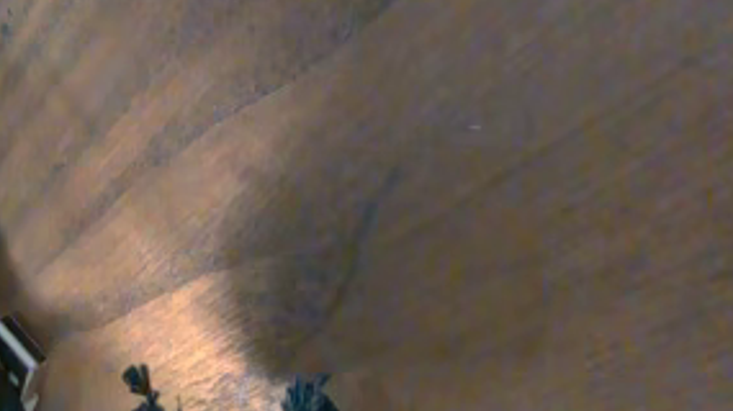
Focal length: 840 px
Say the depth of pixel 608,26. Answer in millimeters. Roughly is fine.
70

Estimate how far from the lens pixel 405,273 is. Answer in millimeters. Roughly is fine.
90

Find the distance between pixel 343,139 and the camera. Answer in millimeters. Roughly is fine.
88

